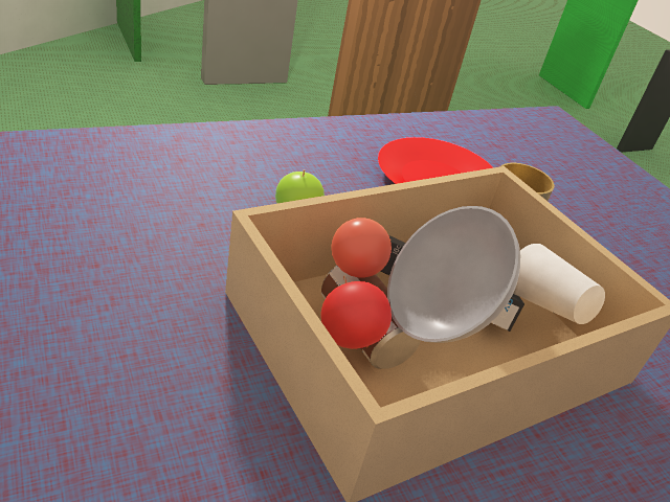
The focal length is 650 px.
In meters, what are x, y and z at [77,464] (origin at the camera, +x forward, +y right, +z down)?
(0.574, -0.227, 0.189)

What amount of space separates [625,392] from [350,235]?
378 millimetres

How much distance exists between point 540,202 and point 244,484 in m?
0.507

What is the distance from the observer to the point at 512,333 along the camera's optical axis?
2.641ft

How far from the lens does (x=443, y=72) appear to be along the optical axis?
2.680m

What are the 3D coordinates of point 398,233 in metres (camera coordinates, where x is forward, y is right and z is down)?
(0.852, 0.083, -0.023)

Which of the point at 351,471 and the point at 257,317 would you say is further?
the point at 257,317

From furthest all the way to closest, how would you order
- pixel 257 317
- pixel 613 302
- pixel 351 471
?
pixel 613 302 → pixel 257 317 → pixel 351 471

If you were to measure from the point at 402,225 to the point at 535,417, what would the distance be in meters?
0.291

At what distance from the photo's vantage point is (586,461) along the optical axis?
673mm

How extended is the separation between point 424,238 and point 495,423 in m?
0.210

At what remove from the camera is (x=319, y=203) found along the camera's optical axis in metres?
0.746

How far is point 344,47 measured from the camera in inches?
97.53

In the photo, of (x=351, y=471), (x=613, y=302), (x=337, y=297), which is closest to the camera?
(x=351, y=471)

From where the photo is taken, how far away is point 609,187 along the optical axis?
3.803 feet

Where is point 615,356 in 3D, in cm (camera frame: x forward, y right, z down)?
(69.0, 29.8, 11.2)

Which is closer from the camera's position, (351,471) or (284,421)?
(351,471)

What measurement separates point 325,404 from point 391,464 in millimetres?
79

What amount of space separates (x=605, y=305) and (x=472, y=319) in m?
0.216

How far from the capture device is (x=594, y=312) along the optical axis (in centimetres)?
73.4

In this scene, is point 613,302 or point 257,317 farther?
point 613,302

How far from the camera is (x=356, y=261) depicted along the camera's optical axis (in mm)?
694

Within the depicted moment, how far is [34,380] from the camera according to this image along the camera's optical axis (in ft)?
2.084
